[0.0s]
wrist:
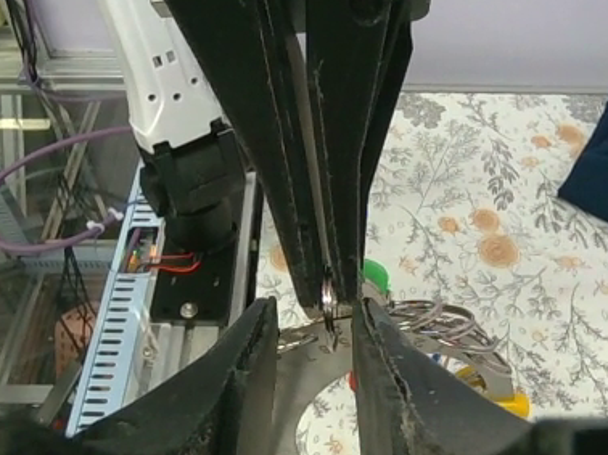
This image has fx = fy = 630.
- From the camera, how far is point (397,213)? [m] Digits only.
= 0.644
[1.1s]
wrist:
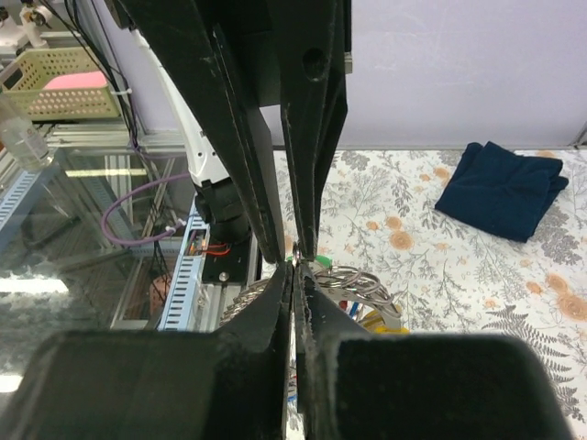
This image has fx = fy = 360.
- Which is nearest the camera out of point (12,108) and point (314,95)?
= point (314,95)
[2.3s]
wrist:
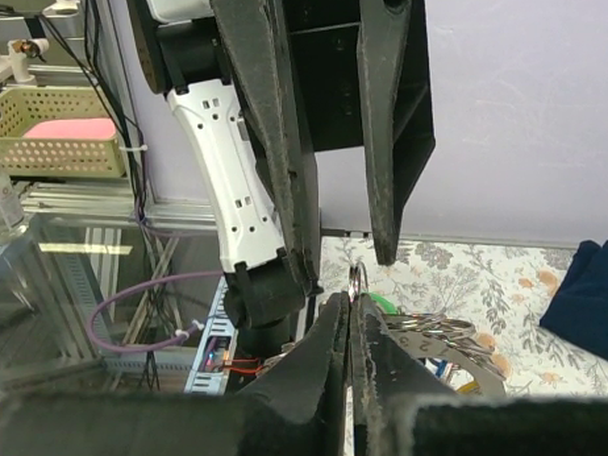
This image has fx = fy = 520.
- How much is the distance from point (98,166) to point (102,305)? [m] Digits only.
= 0.332
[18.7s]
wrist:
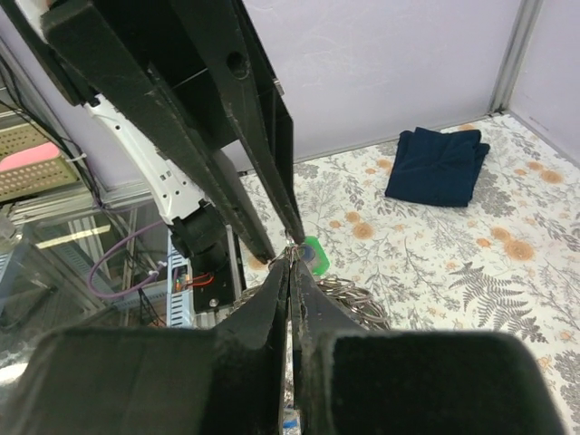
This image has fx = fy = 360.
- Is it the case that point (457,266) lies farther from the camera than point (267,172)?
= yes
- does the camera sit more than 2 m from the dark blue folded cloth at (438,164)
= no
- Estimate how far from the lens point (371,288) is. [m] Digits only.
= 0.585
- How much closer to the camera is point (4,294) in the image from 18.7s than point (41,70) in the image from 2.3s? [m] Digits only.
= 0.636
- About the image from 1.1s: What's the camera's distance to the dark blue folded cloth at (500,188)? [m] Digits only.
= 0.638
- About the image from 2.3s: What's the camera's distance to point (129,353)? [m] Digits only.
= 0.655
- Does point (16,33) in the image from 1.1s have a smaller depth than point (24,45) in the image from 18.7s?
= no
